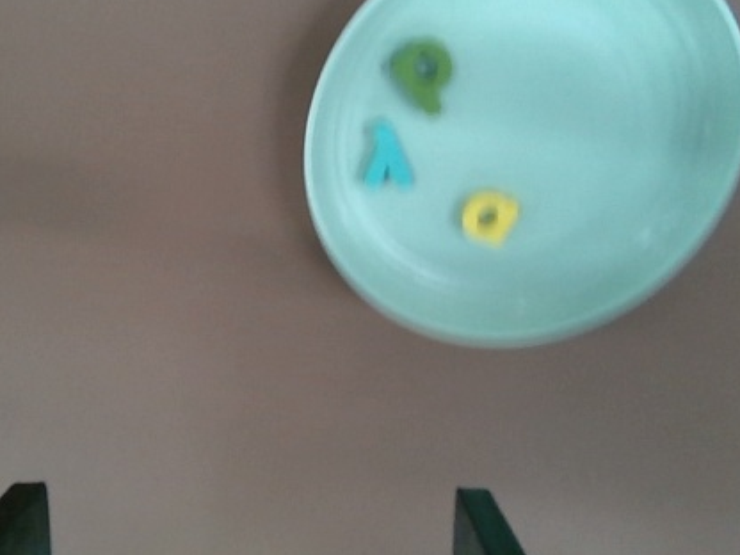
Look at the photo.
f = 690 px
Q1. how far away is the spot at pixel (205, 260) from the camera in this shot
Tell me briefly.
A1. 35.8cm from the camera.

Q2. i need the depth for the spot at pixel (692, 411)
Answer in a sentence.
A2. It's 43.0cm away.

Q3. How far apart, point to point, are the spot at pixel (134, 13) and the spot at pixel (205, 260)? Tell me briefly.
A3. Somewhere around 12.8cm.

